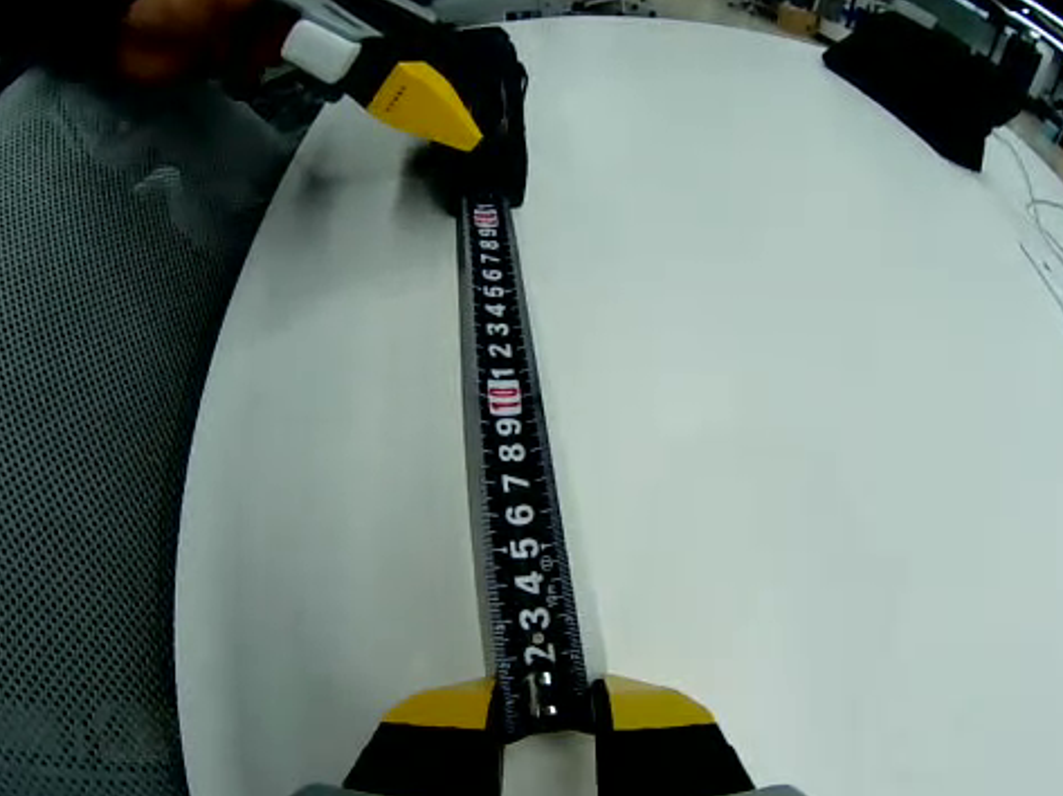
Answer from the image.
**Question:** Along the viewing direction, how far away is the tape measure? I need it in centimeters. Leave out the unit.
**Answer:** 12.1

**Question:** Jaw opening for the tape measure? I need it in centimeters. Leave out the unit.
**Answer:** 2.2

